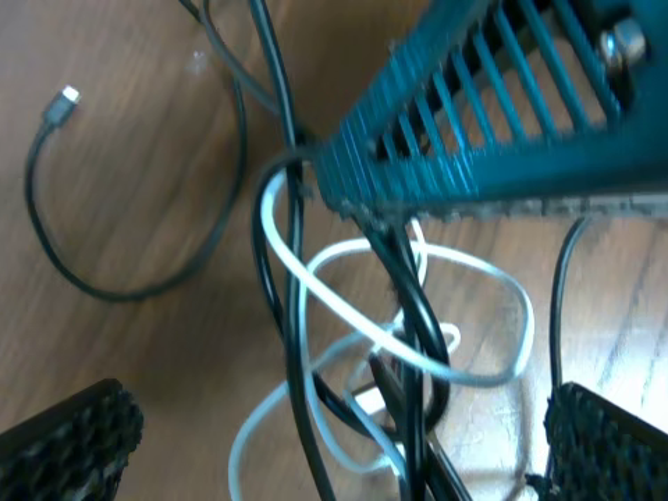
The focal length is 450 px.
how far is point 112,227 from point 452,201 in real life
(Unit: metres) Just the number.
0.252
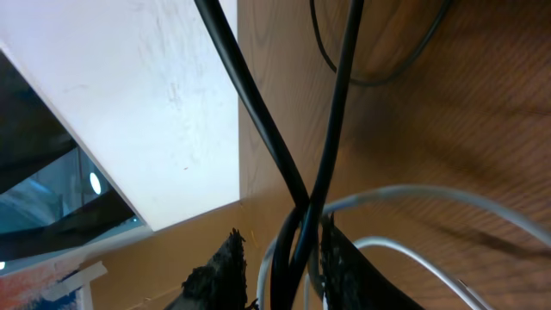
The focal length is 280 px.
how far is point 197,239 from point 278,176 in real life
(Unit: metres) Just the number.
0.619
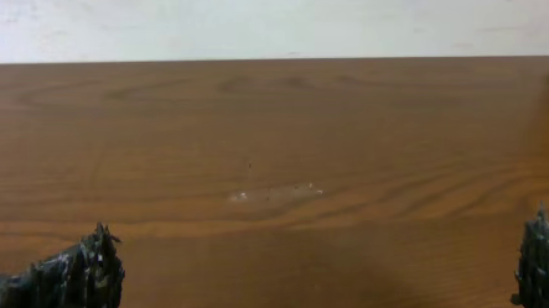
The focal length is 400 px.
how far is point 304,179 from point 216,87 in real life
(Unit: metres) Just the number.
0.215
